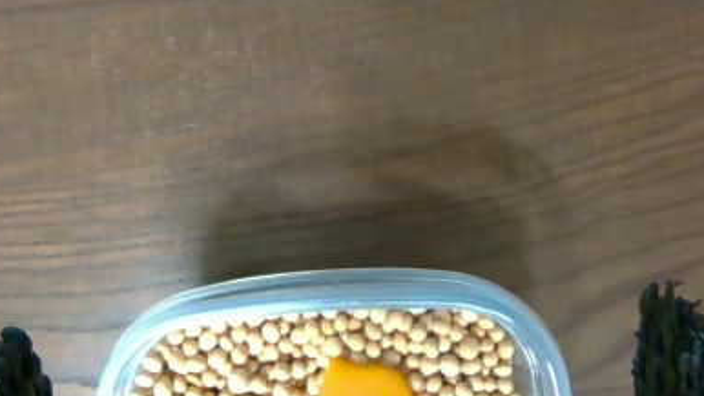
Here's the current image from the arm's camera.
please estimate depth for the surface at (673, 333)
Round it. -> The z-distance from the camera to the surface at (673, 333) is 0.09 meters.
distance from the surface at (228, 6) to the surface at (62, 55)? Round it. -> A straight line from the surface at (228, 6) to the surface at (62, 55) would be 0.08 meters long.
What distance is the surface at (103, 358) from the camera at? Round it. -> From the lens, the surface at (103, 358) is about 0.28 meters away.
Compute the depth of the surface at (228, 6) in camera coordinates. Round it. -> Looking through the camera, the surface at (228, 6) is about 0.26 meters away.
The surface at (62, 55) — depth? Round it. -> Measured from the camera, the surface at (62, 55) is 0.26 meters away.
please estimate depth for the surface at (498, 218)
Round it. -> The distance from the camera to the surface at (498, 218) is 0.27 meters.
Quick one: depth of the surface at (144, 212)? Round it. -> Measured from the camera, the surface at (144, 212) is 0.27 meters away.
